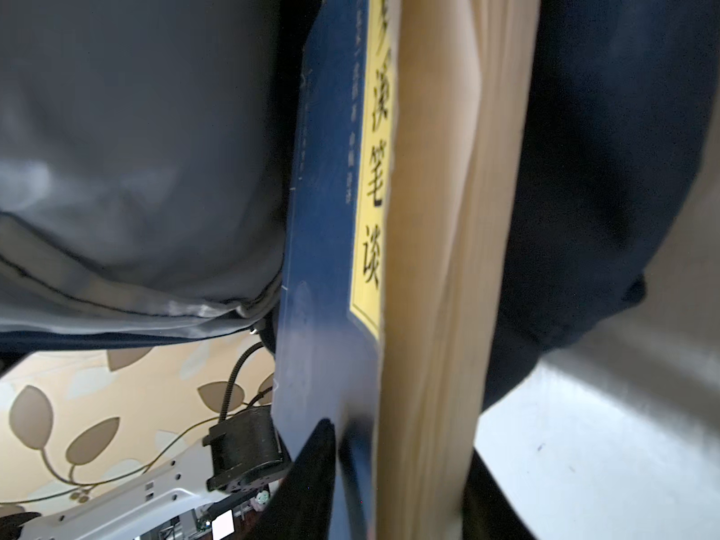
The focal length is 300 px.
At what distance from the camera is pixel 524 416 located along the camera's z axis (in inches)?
4.99

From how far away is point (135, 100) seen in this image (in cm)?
11.2

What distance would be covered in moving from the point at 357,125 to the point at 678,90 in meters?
0.072

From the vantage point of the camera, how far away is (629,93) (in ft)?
0.198

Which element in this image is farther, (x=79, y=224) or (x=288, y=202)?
(x=288, y=202)

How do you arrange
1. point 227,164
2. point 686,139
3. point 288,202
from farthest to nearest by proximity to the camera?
point 288,202 > point 227,164 > point 686,139

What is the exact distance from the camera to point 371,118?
78 mm

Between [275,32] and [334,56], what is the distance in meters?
0.050

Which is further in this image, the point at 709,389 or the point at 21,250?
the point at 21,250

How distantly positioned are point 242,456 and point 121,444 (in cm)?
52.1

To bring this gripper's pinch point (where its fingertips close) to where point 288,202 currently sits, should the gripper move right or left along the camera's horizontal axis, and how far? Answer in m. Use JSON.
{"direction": "left", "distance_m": 0.047}

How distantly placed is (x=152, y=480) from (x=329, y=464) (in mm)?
428

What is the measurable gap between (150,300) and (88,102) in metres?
0.075

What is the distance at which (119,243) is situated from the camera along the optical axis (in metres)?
0.128

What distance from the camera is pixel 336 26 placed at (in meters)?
0.108

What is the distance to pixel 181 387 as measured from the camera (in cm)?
73.6

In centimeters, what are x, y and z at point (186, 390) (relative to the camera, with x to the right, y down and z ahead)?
(-40.1, 26.2, 74.2)

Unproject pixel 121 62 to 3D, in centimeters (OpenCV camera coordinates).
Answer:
(-7.8, -6.4, 10.6)

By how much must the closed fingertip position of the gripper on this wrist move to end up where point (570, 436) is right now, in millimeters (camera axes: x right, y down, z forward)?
(71, 9, 13)

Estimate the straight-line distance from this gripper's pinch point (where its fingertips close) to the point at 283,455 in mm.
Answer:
362

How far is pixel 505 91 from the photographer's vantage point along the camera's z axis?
0.050 meters

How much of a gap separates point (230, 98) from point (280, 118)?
1.19 inches

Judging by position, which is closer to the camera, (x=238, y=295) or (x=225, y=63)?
(x=225, y=63)

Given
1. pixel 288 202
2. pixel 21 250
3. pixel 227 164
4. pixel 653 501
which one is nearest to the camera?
pixel 653 501

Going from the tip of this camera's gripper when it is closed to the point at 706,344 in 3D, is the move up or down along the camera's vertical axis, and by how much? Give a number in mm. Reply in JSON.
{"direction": "up", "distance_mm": 32}

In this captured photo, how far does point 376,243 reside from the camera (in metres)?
0.072

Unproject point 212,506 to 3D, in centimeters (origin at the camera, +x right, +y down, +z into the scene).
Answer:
(-17.7, 26.9, 38.7)
